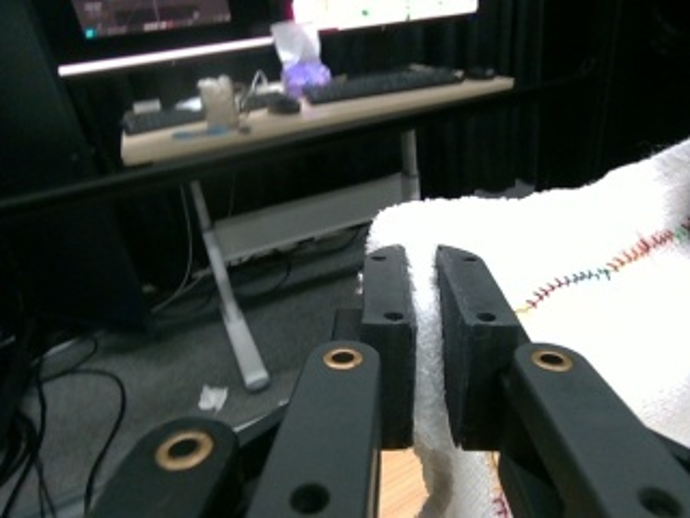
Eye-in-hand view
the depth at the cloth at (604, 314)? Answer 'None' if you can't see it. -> 10.7 centimetres
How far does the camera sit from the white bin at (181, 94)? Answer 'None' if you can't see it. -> None
